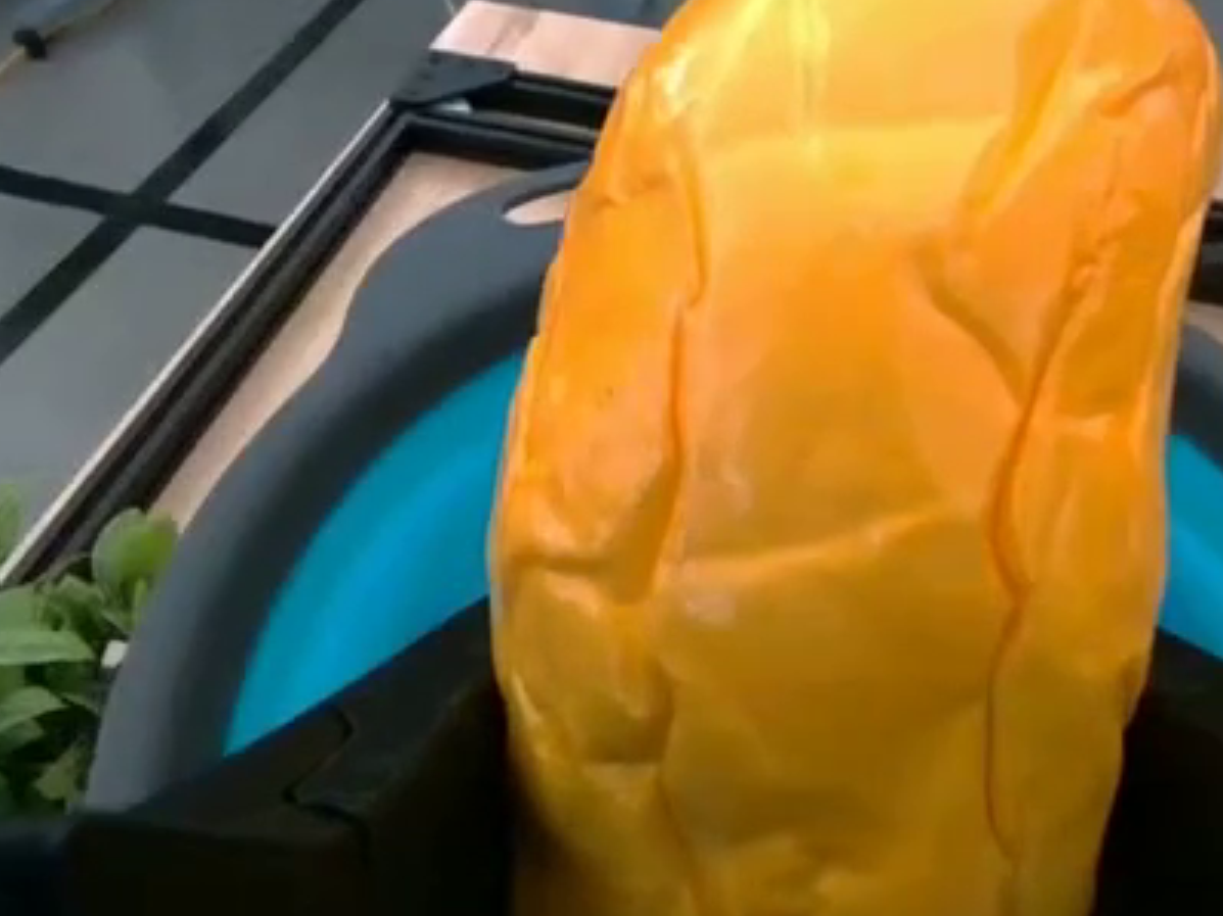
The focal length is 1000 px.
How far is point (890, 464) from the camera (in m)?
0.066
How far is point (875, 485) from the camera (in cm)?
6.6
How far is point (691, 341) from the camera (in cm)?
6.9
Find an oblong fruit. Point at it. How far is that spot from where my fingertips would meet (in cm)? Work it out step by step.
Where the fingertips would meet: pixel (787, 629), depth ≈ 11.0 cm
Oblong fruit: pixel (856, 448), depth ≈ 6.6 cm
Ahead = object depth - fingertip depth = 6.6 - 11.0 = -4.4 cm
Right of the fingertips ≈ 0.1 cm
Down from the fingertips ≈ -2.0 cm
Distance = sqrt(ahead^2 + right^2 + down^2) = sqrt((-4.4)^2 + 0.1^2 + (-2.0)^2) = 4.8 cm
